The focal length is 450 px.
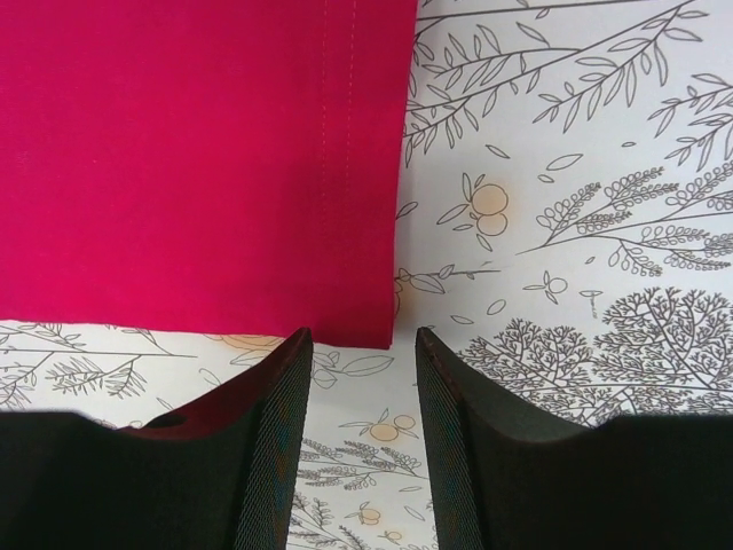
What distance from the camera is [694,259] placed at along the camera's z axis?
131mm

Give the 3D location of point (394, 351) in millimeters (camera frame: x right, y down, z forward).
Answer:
(10, 26, 163)

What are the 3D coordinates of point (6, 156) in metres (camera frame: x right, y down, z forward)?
(-0.113, -0.039, 0.140)

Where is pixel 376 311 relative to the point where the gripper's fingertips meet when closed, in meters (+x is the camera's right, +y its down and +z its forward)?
(0.005, -0.008, 0.006)

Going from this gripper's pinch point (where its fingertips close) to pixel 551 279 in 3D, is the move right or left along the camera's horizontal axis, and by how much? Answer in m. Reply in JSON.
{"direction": "right", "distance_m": 0.059}

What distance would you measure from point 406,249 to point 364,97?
0.152 feet

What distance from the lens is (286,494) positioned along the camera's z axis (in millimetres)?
103

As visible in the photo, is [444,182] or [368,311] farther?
[368,311]

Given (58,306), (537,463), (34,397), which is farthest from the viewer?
(34,397)

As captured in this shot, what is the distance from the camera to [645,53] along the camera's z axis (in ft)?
0.349

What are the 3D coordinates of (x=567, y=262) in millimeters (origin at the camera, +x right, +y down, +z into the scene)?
(61, -5, 137)

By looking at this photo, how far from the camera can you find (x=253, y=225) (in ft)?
0.471

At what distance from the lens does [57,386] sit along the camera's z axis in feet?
0.647

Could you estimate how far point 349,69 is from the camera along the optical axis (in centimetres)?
11.6

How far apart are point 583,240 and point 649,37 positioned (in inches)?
2.09

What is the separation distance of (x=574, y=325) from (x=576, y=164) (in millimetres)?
55

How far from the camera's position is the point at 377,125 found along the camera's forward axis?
12.3 cm

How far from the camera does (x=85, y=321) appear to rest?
0.173 m

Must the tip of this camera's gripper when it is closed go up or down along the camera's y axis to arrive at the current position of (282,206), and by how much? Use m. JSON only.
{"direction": "up", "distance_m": 0.042}

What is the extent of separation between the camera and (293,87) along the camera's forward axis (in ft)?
0.392

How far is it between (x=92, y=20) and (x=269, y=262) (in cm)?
8.1

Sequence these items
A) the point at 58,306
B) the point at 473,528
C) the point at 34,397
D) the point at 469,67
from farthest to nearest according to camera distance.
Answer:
1. the point at 34,397
2. the point at 58,306
3. the point at 469,67
4. the point at 473,528

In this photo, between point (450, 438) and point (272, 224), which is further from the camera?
point (272, 224)

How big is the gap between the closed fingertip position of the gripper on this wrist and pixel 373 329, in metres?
0.010

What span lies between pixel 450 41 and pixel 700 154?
0.072 meters

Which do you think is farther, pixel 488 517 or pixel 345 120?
pixel 345 120

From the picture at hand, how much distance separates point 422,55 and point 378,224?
48 mm
